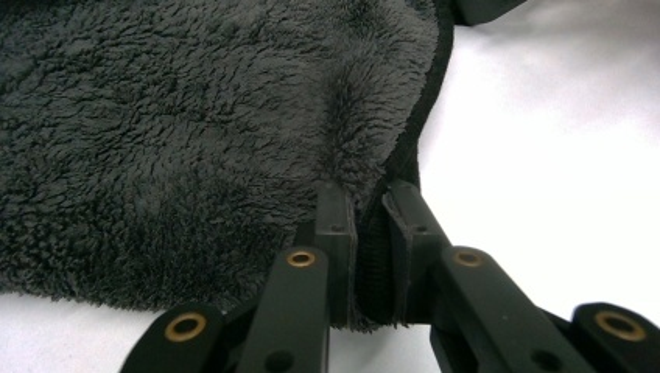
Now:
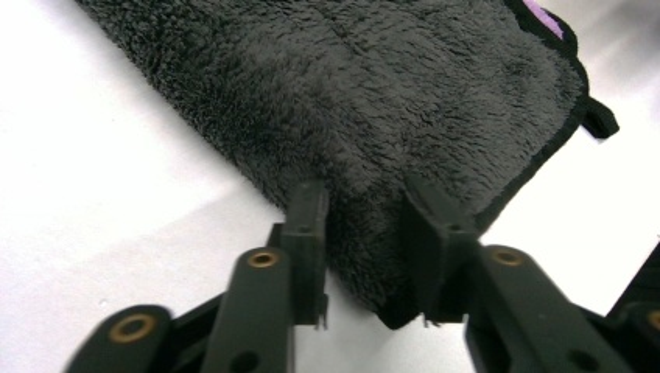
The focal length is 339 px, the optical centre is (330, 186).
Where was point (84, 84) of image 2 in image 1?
hidden
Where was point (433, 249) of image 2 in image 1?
on the gripper
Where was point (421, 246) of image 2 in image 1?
on the gripper
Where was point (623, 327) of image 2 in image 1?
on the gripper
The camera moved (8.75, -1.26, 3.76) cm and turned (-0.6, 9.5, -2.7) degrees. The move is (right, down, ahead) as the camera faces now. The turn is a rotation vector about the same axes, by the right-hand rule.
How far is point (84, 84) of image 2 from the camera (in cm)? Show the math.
Same point in image 1: hidden, so can't triangulate
Depth by eye ≈ 11.9 cm
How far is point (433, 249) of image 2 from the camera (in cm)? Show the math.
Same point in image 1: it moves with the camera, so can't triangulate
Depth by eye ≈ 7.5 cm
